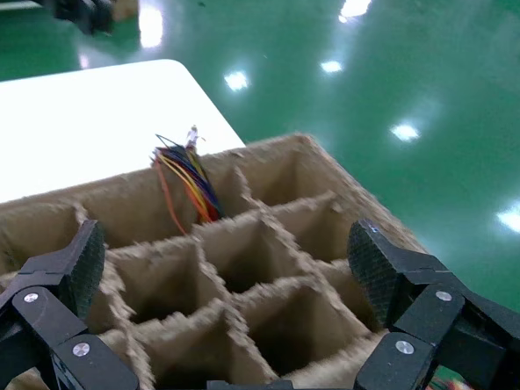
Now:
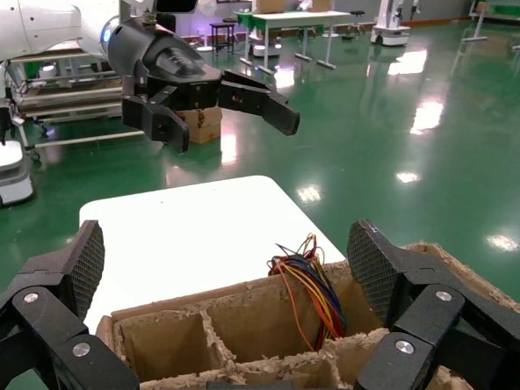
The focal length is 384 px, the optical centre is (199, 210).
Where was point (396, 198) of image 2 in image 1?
[315, 89]
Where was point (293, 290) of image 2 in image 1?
[169, 181]
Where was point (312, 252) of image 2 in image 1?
[191, 143]
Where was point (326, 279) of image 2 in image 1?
[202, 170]
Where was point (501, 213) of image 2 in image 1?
[402, 106]
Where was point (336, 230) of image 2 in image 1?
[254, 120]
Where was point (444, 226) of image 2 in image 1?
[353, 117]
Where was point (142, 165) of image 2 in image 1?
[49, 43]
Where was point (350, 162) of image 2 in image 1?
[274, 49]
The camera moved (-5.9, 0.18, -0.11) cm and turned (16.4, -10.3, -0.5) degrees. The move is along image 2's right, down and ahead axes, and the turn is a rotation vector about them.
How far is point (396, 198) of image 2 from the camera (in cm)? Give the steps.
Match in image 1: (315, 89)
Lens distortion: small
Without the rotation = (315, 89) rotated by (-16.4, 10.3, 0.5) degrees = (389, 200)
Disparity in x = 389 - 396 = -7 px, too small to triangulate
Estimated depth ≈ 230.3 cm
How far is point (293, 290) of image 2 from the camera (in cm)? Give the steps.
Match in image 1: (169, 181)
Lens distortion: small
Without the rotation = (169, 181) rotated by (-16.4, 10.3, 0.5) degrees = (239, 293)
Disparity in x = 239 - 293 = -54 px
Pixels from centre = 239 - 199 = 40 px
Depth = (focal length × move right - pixels from centre × move ahead) / disparity = (384 × (-5.9) - 40 × (-0.11)) / (-54) = (-2265.6 - (-4.4)) / (-54) = -2261.2 / (-54) = 41.9 cm
